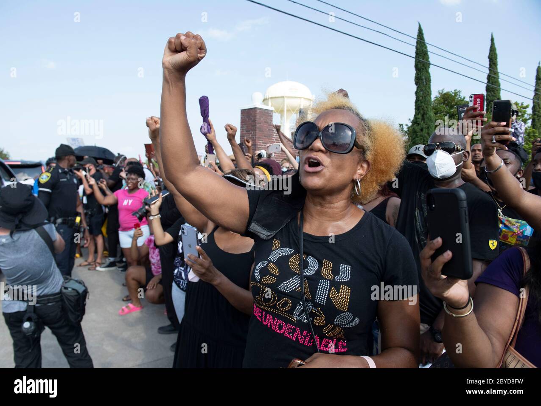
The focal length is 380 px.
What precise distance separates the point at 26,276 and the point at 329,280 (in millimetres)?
2922

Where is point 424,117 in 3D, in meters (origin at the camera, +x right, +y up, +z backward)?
(7.59, 4.20, -18.91)

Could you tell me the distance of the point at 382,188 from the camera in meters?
3.26

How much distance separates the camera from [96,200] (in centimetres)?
824

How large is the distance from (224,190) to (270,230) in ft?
0.83

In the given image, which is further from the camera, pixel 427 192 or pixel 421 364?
pixel 421 364

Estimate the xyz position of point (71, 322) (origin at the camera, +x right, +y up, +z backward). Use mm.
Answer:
(-1767, -1057, -3400)

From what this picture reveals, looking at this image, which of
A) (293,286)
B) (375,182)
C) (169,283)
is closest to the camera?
(293,286)

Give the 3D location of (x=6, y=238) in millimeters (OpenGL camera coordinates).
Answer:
(-2226, -302, -3221)

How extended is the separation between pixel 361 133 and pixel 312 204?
0.38 metres

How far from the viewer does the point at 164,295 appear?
5.25m

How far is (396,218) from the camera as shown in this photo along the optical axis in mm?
3105

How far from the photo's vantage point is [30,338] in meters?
3.28

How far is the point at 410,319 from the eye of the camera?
151 cm

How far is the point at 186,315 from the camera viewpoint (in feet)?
8.95

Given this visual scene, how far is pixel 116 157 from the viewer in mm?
10120

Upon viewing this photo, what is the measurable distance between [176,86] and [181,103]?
0.06 m

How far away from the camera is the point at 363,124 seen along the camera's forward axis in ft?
5.71

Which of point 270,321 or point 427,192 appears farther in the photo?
point 270,321

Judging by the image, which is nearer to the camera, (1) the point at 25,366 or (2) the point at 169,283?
(1) the point at 25,366

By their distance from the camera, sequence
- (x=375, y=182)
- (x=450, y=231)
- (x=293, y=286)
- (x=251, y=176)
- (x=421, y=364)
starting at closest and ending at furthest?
1. (x=450, y=231)
2. (x=293, y=286)
3. (x=375, y=182)
4. (x=421, y=364)
5. (x=251, y=176)

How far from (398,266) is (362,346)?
36cm
